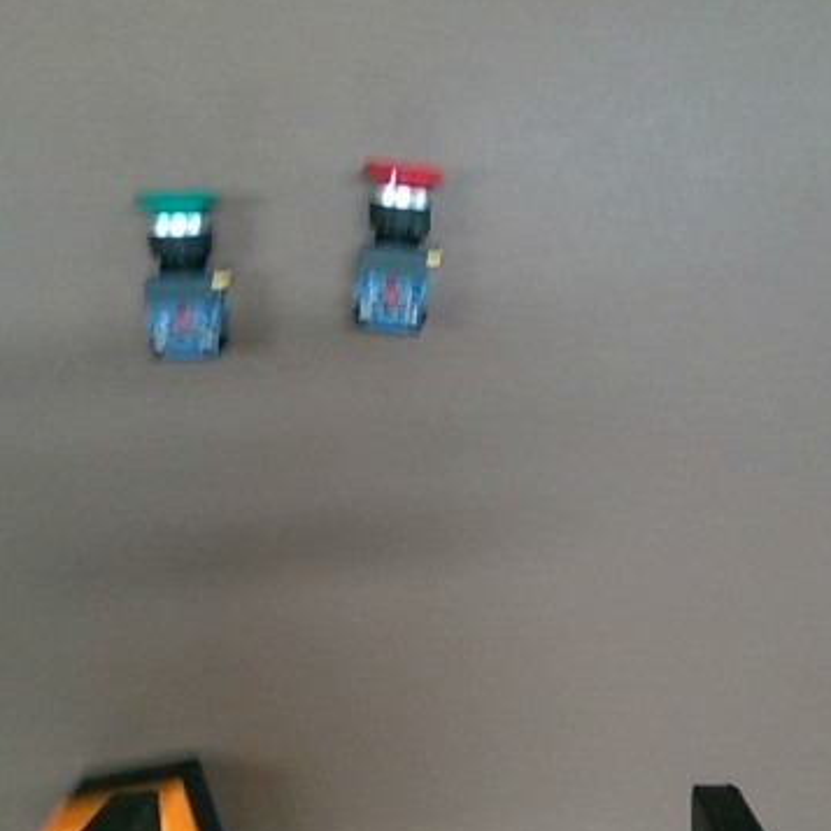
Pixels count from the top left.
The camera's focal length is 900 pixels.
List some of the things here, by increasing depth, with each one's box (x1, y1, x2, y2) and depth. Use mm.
small blue toy figure: [351, 158, 442, 335], 432 mm
small blue toy figure: [137, 189, 230, 361], 433 mm

